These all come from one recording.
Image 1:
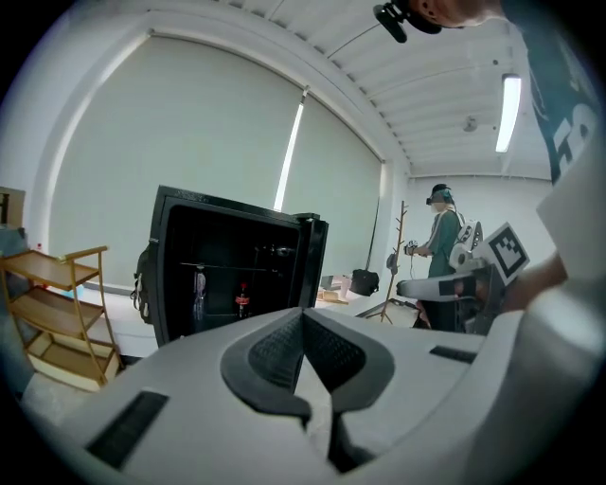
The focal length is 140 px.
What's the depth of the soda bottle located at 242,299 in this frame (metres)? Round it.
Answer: 0.6 m
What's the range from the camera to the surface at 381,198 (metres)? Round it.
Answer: 2.2 m
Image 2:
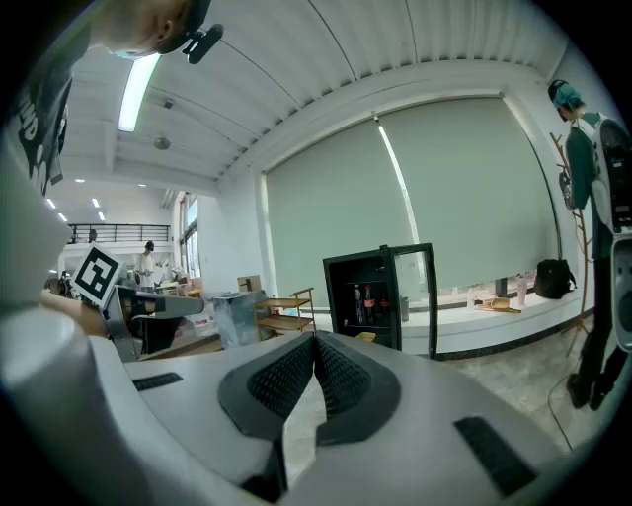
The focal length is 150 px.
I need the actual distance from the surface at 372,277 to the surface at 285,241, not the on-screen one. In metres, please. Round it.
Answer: 1.3 m
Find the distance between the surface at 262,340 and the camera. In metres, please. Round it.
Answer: 1.7 m
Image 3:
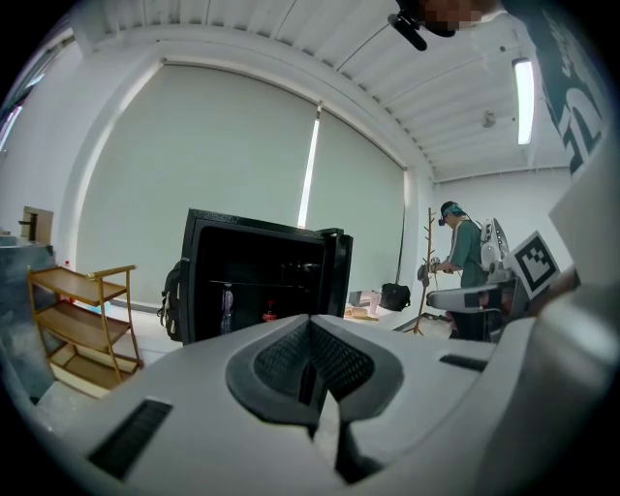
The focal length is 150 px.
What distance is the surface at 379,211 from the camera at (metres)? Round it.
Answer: 1.7 m
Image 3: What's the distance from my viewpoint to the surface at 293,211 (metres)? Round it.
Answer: 1.2 m
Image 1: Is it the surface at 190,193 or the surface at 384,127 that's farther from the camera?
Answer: The surface at 384,127
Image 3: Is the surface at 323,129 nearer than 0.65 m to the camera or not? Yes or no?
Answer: No
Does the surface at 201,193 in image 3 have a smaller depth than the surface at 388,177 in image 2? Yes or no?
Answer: Yes
